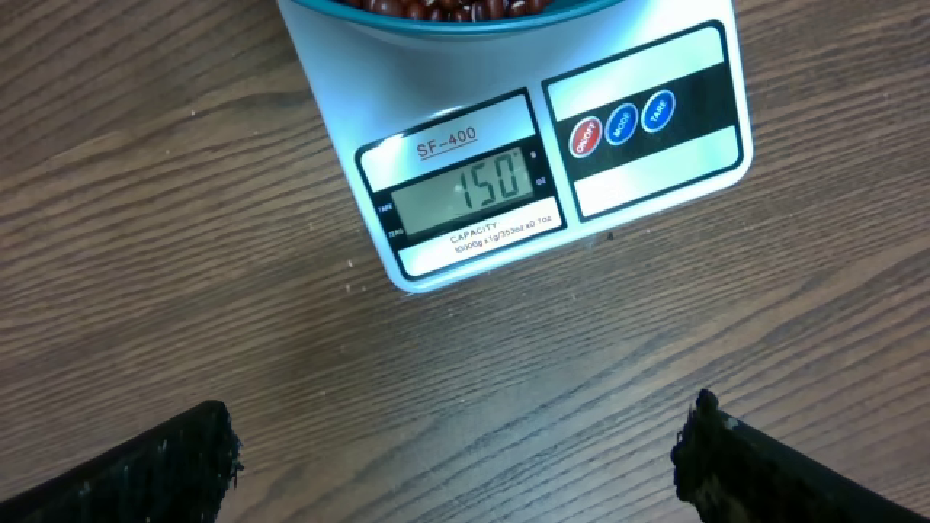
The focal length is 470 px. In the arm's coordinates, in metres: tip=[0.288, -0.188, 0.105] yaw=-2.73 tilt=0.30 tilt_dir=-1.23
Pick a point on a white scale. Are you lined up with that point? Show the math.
White scale: at (583, 160)
Spot straight below the gripper: (459, 298)
Gap right in the picture ≈ 0.047 m
Gap up in the picture ≈ 0.058 m
Picture right, in the arm's axes = (cos(yaw), sin(yaw)) = (cos(-2.73), sin(-2.73)) = (-0.916, -0.400)
Picture up, in the arm's axes = (-sin(yaw), cos(yaw)) = (0.400, -0.916)
Move = gap right · picture right + gap up · picture up = 0.047 · (-0.916, -0.400) + 0.058 · (0.400, -0.916) = (-0.020, -0.072) m
New position = tip + move = (0.288, -0.188) + (-0.020, -0.072) = (0.268, -0.260) m
Length of the move = √((-0.020)² + (-0.072)²) = 0.075 m
Lined up (within 0.02 m)? 0.075 ≥ 0.02, so no
